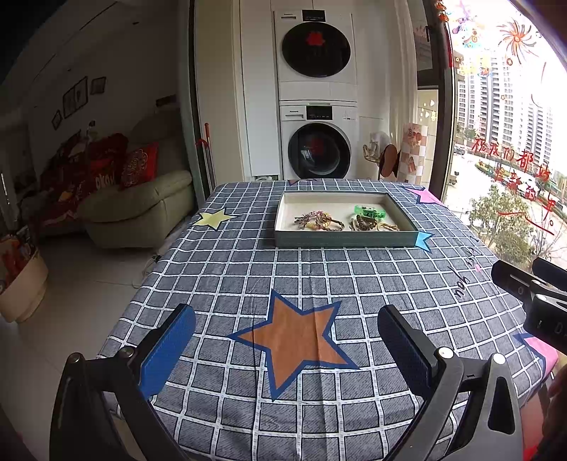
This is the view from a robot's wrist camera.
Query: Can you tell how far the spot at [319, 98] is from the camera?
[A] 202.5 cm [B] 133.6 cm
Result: [B]
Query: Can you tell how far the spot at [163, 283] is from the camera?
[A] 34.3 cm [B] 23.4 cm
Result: [A]
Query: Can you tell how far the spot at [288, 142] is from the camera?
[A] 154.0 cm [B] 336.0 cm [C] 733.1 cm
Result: [A]
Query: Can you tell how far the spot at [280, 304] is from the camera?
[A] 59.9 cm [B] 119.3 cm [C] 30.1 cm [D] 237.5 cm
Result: [C]
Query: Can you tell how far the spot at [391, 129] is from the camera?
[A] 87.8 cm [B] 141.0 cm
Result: [B]
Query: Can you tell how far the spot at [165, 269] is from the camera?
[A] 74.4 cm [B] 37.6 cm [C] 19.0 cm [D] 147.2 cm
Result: [B]
